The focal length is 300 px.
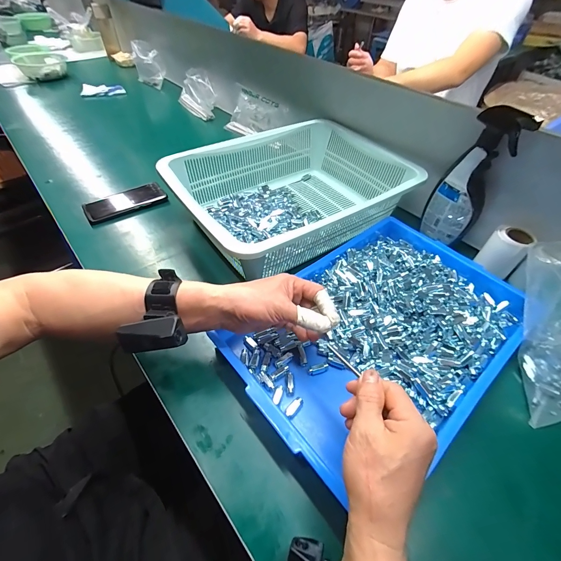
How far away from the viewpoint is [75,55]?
4.624 ft

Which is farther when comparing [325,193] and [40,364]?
[40,364]

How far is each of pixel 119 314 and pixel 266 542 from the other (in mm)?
279

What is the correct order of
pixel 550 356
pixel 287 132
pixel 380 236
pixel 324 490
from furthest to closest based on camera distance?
pixel 287 132 → pixel 380 236 → pixel 550 356 → pixel 324 490

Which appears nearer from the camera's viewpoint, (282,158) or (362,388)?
(362,388)

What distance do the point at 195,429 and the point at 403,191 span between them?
0.50m

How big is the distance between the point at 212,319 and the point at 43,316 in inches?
7.05

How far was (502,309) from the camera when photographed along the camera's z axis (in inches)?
19.08

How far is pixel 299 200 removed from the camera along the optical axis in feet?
2.23

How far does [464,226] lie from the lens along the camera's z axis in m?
0.55

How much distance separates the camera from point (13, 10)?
6.052 feet

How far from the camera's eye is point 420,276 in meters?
0.47

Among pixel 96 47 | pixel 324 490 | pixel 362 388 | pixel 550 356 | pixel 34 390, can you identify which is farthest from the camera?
pixel 96 47

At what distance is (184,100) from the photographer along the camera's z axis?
104.0cm

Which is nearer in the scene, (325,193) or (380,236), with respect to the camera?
(380,236)

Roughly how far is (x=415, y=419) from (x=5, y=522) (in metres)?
0.41

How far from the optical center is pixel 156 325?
1.035 feet

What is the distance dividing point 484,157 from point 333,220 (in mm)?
272

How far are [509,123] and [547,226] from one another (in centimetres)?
19.6

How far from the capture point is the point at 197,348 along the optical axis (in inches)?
17.07

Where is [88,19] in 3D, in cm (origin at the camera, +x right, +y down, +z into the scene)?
(-87.1, -118.7, 135.7)

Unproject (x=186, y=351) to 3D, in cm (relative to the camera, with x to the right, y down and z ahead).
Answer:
(-13.5, 10.2, 42.9)

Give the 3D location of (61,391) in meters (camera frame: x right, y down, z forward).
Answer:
(-0.852, 0.431, 1.162)
